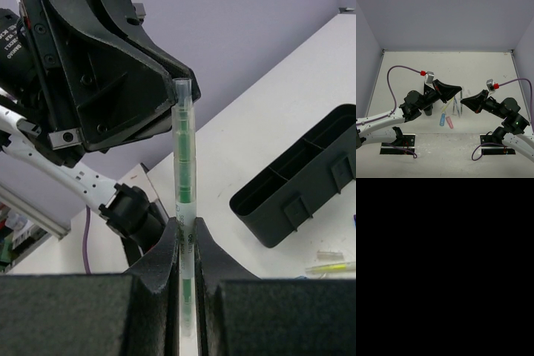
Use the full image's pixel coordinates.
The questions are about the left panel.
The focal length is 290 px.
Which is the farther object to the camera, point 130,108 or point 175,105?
point 130,108

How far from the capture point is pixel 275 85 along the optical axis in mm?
744

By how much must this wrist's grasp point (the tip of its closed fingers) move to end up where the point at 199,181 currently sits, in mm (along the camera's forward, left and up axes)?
(524, -45, 12)

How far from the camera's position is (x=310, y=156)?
449 millimetres

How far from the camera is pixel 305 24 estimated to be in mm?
824

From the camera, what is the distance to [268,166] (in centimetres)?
43.9

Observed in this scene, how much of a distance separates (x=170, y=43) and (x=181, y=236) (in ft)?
2.28

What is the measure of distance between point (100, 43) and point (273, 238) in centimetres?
39.0

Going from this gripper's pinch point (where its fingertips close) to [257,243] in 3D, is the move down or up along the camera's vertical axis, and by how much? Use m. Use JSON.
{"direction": "down", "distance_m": 0.089}

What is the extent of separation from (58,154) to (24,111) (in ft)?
0.17

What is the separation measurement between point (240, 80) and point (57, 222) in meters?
0.67

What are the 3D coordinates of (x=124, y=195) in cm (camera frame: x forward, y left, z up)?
(53.8, 9.8, -3.2)

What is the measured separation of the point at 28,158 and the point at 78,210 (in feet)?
1.28

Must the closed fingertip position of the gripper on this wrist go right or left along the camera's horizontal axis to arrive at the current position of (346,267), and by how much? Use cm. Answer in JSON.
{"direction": "right", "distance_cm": 21.9}

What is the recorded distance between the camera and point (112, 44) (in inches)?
5.52

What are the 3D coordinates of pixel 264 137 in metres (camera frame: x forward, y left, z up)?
(0.642, -0.194, 0.090)

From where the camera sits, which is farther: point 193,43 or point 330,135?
point 193,43

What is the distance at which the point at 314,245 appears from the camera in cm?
42.3

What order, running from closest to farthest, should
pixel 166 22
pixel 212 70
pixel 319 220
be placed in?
pixel 319 220
pixel 166 22
pixel 212 70

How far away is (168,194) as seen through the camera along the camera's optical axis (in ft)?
2.32

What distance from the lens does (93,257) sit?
2.328 ft

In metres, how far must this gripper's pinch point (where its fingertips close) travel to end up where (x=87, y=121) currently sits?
0.08

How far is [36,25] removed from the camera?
16.6 centimetres

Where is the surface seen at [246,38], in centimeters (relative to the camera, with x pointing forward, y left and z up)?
(78.7, -18.7, 37.8)

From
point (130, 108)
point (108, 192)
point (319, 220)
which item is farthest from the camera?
point (108, 192)

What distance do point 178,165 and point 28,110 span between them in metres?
0.20
